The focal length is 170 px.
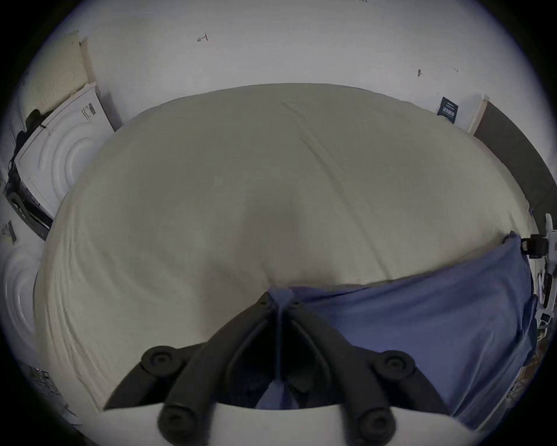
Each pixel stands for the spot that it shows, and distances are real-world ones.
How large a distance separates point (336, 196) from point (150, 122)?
2.099ft

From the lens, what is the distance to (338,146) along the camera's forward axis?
0.21 metres

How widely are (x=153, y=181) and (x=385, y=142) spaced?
0.38 metres

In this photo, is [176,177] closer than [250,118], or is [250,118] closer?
[176,177]

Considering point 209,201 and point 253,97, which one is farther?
point 253,97

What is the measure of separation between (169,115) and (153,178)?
37.4cm

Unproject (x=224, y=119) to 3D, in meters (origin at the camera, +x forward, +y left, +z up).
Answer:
(0.290, 0.113, 0.214)

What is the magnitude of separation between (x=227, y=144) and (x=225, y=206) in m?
0.12

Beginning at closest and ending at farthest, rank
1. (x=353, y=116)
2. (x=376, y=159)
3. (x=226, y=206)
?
(x=226, y=206) → (x=376, y=159) → (x=353, y=116)

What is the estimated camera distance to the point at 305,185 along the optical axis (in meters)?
0.18

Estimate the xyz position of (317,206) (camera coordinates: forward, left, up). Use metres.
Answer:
(0.172, -0.041, 0.018)

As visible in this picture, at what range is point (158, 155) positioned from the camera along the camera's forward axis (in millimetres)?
233

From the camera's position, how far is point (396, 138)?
0.24 m

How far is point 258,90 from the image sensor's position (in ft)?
1.46

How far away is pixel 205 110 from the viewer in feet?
1.15

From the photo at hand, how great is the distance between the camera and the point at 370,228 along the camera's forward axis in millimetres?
158

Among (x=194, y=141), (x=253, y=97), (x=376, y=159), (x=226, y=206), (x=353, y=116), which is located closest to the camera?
(x=226, y=206)

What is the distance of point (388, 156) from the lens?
20.4cm

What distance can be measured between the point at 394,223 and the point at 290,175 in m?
0.13

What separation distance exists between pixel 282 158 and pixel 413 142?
0.901ft

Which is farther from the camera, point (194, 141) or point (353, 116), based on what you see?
point (353, 116)

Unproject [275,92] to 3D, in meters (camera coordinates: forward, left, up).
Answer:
(0.416, 0.012, 0.407)

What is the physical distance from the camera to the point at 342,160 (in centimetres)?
19.4
